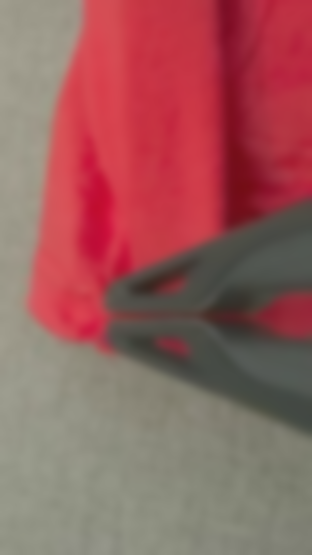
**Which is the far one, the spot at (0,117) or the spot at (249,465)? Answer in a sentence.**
The spot at (0,117), it's more distant.

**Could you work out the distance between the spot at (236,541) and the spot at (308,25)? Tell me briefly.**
~13.1 cm

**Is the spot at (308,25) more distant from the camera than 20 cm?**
No.

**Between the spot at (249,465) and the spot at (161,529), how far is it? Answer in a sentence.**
That's roughly 3.2 cm.

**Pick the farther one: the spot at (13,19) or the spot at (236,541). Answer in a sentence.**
The more distant is the spot at (13,19).

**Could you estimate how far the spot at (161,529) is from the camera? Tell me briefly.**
About 13.9 cm.

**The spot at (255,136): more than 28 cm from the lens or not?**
No.

